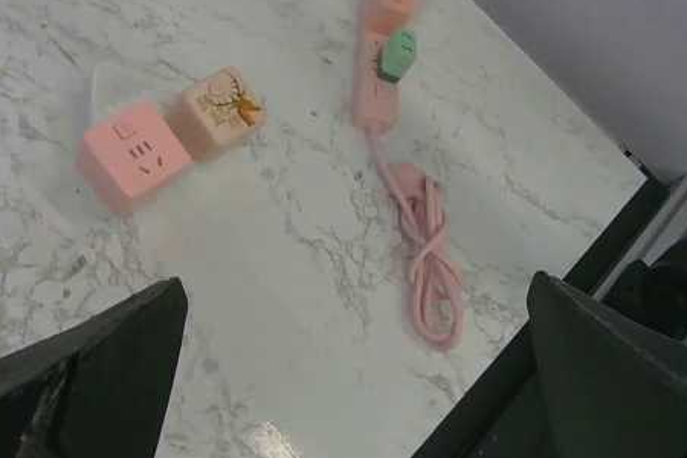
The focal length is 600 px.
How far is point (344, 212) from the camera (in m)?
0.598
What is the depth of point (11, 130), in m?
0.514
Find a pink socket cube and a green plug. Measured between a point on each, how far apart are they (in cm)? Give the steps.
Pink socket cube: at (130, 154), depth ~ 44.1 cm
Green plug: at (399, 52), depth ~ 63.8 cm
Offset in the image plane ~ 24.7 cm
Depth offset = 63.8 - 44.1 = 19.7 cm
Distance = sqrt(offset in the image plane**2 + depth offset**2) = sqrt(24.7**2 + 19.7**2) = 31.6 cm
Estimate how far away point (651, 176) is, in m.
0.825
